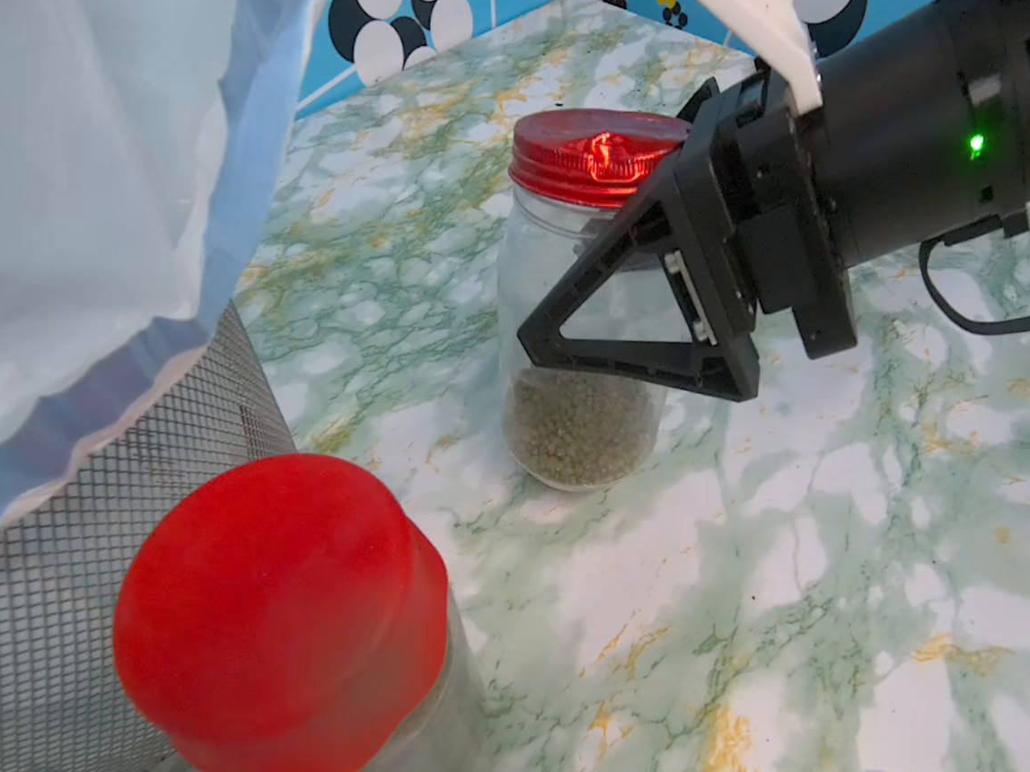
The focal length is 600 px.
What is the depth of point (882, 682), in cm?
24.8
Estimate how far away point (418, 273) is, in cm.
39.6
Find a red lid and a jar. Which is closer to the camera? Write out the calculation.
Red lid: pixel (284, 594), depth ≈ 13.5 cm
Jar: pixel (577, 418), depth ≈ 23.7 cm
Depths: 13.5 < 23.7
Answer: red lid
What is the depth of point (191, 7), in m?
0.100
